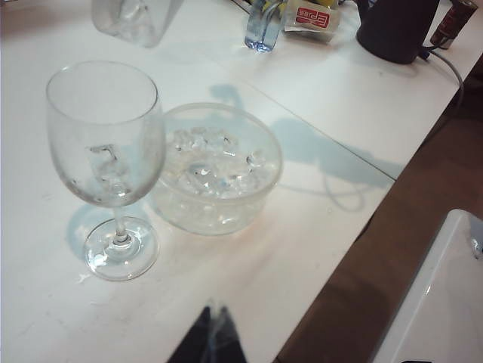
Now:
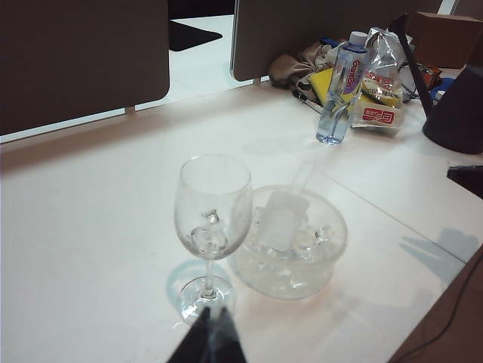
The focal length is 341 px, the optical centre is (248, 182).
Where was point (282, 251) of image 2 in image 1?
[209, 182]
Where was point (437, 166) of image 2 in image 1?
[370, 78]
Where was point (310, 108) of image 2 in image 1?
[237, 6]
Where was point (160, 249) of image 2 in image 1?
[54, 187]
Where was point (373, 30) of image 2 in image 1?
out of view
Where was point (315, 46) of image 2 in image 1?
out of view
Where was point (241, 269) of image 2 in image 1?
[162, 205]
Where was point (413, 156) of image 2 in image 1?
[347, 66]
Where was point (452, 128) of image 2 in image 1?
[386, 35]
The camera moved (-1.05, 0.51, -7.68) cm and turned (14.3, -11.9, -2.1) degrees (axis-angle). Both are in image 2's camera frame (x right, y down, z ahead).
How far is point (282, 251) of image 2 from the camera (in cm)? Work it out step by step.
In image 1: (209, 182)
Lens distortion: small
Without the rotation = (209, 182) rotated by (-14.3, 11.9, 2.1) degrees = (279, 269)
Parallax in y = 269 - 251 = 18 px
Pixels from centre = 269 - 182 = 87 px
Depth = (focal length × move down - pixels from centre × move ahead) / parallax = (341 × 0.51 - 87 × (-7.68)) / 18 = (173.91 - (-668.16)) / 18 = 842.07 / 18 = 46.8 cm
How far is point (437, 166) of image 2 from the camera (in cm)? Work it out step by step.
In image 1: (370, 78)
Lens distortion: small
Without the rotation = (370, 78) rotated by (-14.3, 11.9, 2.1) degrees = (453, 167)
Parallax in x = 453 - 437 = 16 px
Pixels from centre = 453 - 248 = 205 px
Depth = (focal length × move right - pixels from centre × move ahead) / parallax = (341 × (-1.05) - 205 × (-7.68)) / 16 = (-358.05 - (-1574.4)) / 16 = 1216.35 / 16 = 76.0 cm
